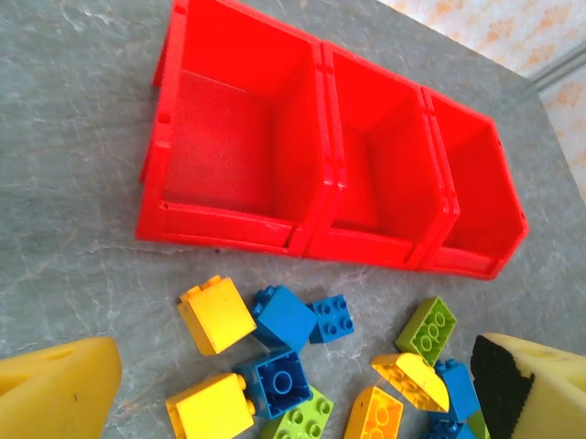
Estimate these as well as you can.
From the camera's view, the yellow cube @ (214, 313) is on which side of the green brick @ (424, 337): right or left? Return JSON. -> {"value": "left"}
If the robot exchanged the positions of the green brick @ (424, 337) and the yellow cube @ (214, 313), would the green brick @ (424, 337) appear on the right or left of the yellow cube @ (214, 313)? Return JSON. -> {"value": "left"}
